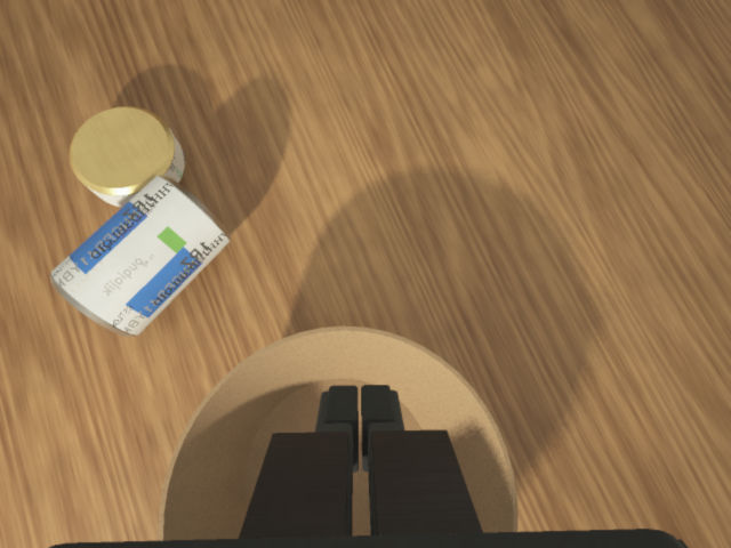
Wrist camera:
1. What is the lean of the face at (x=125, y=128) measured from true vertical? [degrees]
90 deg.
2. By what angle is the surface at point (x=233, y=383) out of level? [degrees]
72 deg.
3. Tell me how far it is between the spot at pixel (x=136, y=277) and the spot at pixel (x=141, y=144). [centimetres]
13 cm.
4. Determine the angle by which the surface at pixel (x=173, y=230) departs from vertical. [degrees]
63 deg.
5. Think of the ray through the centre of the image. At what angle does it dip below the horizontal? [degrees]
74 deg.
